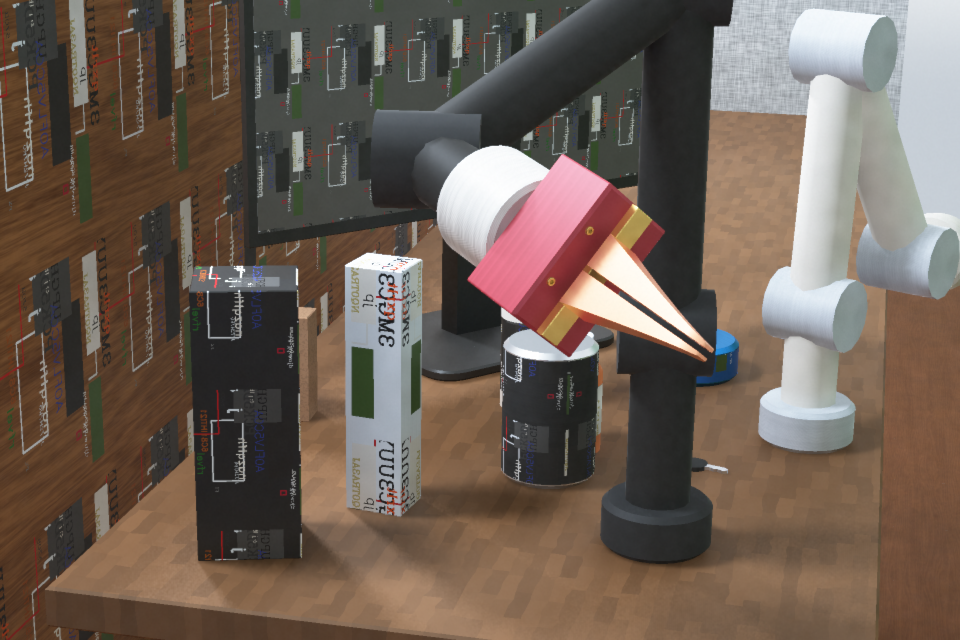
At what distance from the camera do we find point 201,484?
3.947ft

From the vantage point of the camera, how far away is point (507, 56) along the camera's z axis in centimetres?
164.2

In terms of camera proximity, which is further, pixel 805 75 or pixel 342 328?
pixel 342 328

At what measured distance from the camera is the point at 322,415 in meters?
1.51

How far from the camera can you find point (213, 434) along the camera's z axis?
1.19 meters

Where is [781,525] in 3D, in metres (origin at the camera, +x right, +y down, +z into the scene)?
(0.223, 0.152, 1.296)

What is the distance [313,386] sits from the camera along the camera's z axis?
149.6cm

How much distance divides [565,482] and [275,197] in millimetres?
377

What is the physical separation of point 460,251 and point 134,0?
2.425 ft

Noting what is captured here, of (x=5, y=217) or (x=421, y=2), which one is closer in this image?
(x=5, y=217)

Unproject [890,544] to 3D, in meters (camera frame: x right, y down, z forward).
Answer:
(0.819, 0.448, 3.501)

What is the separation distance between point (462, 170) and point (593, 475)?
443 millimetres

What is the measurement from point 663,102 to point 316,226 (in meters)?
0.48

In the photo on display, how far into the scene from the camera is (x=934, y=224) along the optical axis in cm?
151.6

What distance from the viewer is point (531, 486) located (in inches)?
53.41

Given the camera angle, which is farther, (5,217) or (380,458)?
(5,217)

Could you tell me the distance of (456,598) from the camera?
117.0cm
